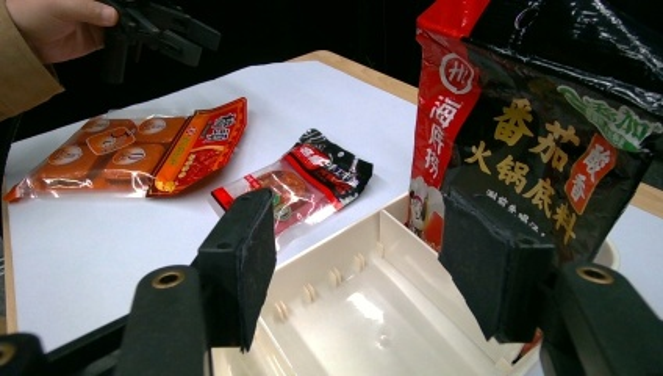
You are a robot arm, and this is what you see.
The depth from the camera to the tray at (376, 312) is 26 centimeters.
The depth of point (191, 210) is 36 centimeters.
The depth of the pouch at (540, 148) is 17 centimeters.
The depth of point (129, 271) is 31 centimeters.
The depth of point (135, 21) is 36 centimeters.
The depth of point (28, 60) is 35 centimeters.
